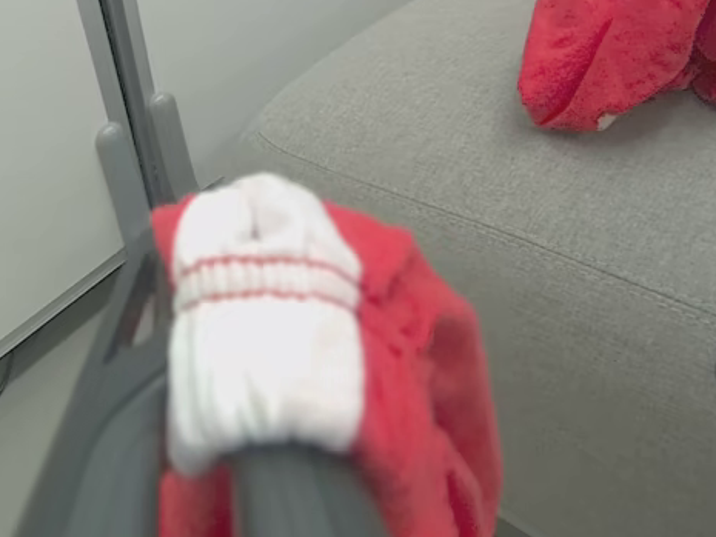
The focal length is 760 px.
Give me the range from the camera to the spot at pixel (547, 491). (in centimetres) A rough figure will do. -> Around 50 centimetres.
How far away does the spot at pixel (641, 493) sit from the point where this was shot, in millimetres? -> Depth: 451 millimetres.
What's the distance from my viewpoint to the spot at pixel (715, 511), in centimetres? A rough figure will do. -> That's 43 centimetres.
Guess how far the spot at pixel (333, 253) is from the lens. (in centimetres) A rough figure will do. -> Its depth is about 8 centimetres.
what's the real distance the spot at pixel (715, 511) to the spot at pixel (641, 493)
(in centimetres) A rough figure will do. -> Just about 4 centimetres.
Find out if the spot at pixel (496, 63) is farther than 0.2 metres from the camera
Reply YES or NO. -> YES
